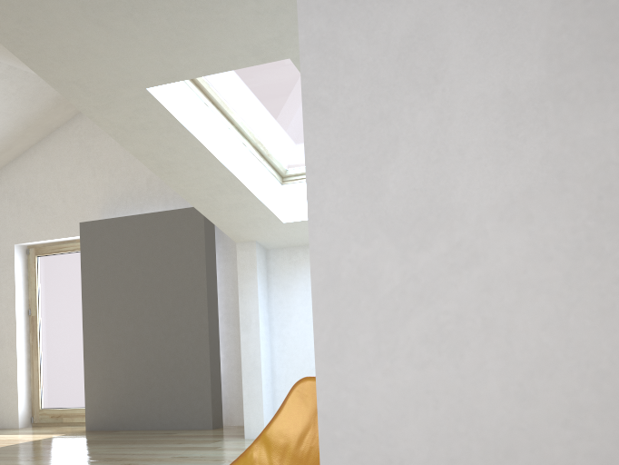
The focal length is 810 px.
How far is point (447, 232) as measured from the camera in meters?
0.69

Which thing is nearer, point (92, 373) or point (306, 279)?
point (306, 279)

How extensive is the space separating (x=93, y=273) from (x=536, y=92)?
337 inches

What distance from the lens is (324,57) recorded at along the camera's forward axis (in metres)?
0.77

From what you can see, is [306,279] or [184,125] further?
[306,279]

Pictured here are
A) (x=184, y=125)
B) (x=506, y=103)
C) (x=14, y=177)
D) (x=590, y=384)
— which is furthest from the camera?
(x=14, y=177)

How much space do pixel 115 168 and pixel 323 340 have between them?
29.0ft

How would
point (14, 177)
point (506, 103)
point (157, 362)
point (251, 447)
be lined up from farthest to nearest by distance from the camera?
1. point (14, 177)
2. point (157, 362)
3. point (251, 447)
4. point (506, 103)

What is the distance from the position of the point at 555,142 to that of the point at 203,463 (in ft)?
17.6

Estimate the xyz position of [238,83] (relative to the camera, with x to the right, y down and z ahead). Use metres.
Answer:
(-0.49, -1.04, 5.80)

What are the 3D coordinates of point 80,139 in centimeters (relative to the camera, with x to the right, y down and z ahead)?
(-260, -105, 953)

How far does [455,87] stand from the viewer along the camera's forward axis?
70cm

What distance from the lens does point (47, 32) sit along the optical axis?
16.3 feet

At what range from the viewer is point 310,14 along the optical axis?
78cm

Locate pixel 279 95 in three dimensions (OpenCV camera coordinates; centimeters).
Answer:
(-21, -97, 586)

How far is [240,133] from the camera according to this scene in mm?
6294

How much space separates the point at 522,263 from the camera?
0.66 m

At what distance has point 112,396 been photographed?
8581 mm

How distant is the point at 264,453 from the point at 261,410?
5108mm

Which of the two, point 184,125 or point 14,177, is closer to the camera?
point 184,125

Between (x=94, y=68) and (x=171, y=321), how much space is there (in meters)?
3.65

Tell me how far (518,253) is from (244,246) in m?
6.56

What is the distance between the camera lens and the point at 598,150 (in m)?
0.64
